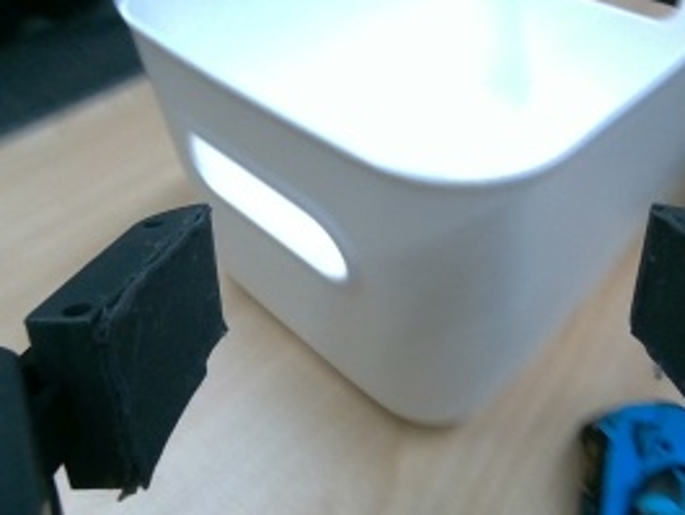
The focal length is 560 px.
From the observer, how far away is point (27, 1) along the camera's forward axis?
1.911 meters

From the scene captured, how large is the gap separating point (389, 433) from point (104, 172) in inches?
10.19

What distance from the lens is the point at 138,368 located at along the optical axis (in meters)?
0.078

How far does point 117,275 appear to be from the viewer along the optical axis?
8.0cm

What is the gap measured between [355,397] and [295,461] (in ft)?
0.125

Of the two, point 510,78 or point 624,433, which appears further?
point 510,78

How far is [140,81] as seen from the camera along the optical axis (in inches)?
17.89

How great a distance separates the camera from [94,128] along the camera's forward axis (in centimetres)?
41.4

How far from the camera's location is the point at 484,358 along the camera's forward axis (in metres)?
0.206

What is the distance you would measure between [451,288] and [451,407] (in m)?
0.079

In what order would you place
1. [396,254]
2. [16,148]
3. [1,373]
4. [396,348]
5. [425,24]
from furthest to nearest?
[16,148] → [425,24] → [396,348] → [396,254] → [1,373]

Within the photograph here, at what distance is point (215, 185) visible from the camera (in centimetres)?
24.1

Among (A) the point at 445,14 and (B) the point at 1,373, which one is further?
(A) the point at 445,14

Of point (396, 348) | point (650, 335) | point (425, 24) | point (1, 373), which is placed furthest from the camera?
point (425, 24)

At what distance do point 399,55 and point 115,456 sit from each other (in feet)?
1.067

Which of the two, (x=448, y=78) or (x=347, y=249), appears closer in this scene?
(x=347, y=249)

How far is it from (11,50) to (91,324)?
2.172 metres

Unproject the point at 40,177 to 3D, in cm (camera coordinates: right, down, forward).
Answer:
(-19.7, -5.3, 38.1)

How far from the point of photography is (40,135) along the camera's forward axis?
1.355 ft

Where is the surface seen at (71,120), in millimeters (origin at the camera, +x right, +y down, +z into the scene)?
(-197, -100, 422)

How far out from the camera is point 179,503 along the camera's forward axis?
9.08 inches

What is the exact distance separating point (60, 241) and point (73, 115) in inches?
5.34

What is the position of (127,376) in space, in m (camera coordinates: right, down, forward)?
(-0.028, 0.015, 0.075)
